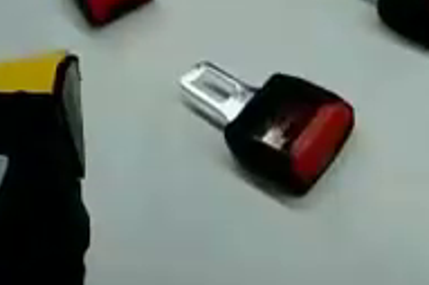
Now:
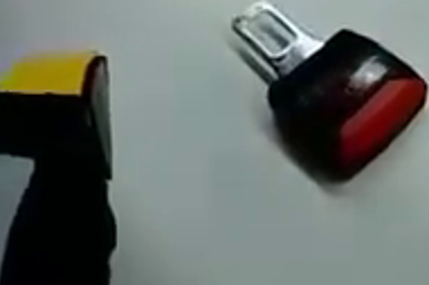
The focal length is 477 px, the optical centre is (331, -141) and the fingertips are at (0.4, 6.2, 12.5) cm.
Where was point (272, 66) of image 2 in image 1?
[221, 113]
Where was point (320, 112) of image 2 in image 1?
[269, 142]
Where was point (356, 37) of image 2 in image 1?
[287, 78]
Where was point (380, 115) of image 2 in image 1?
[320, 138]
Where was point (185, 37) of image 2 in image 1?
[139, 98]
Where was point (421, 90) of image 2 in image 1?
[349, 114]
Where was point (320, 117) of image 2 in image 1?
[270, 146]
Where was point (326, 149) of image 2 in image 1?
[279, 170]
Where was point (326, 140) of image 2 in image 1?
[278, 163]
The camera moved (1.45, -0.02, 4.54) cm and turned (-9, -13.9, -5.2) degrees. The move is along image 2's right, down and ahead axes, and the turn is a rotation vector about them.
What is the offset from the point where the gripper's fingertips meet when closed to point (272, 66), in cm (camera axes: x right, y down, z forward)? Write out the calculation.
Same point in image 1: (221, 113)
Lens distortion: too large to triangulate
Depth: about 20.5 cm
Right of the camera: about -2.7 cm
Down from the camera: about 9.6 cm
Offset = (right, down, depth) - fingertips = (-2.7, 9.6, 20.5) - (0.4, 6.2, 12.5) = (-3.1, 3.4, 8.0) cm
If I closed now, would that point be between the fingertips? no
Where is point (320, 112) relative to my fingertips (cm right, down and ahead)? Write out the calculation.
Same point in image 1: (269, 142)
Lens distortion: too large to triangulate
Depth: about 15.9 cm
Right of the camera: about -0.4 cm
Down from the camera: about 9.4 cm
Offset = (right, down, depth) - fingertips = (-0.4, 9.4, 15.9) - (0.4, 6.2, 12.5) = (-0.8, 3.2, 3.4) cm
If I closed now, would that point be between the fingertips? no
